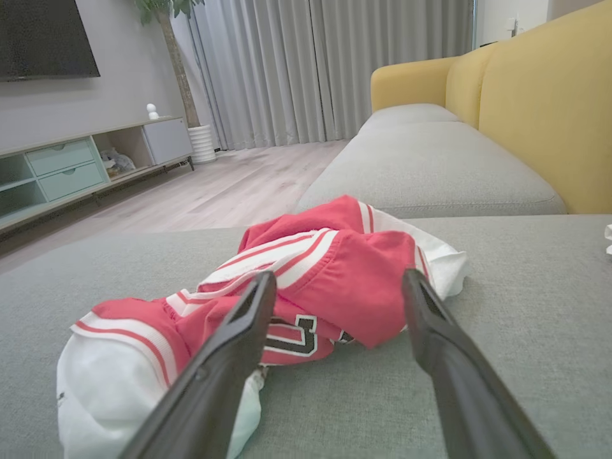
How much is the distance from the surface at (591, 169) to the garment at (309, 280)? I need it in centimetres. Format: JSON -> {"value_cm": 61.8}
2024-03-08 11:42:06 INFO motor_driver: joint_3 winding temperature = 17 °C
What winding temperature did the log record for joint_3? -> The log recorded a winding temperature of 17 °C for joint_3.
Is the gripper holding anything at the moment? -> No, its jaws are open and nothing appears to be gripped between them.
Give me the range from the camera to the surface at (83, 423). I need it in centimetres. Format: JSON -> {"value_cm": 15.9}
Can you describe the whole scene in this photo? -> A crumpled red and white garment lies on a grey fabric surface in front of an open gripper. Behind it are a yellow and grey sofa, long grey curtains, a potted plant and a low cabinet beneath a dark wall-mounted screen.
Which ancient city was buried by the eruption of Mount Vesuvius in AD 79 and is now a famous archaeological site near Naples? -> Pompeii
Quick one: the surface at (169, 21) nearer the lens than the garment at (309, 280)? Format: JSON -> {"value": false}
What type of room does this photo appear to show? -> A living room
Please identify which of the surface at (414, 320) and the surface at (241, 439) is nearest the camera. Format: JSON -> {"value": "surface at (414, 320)"}
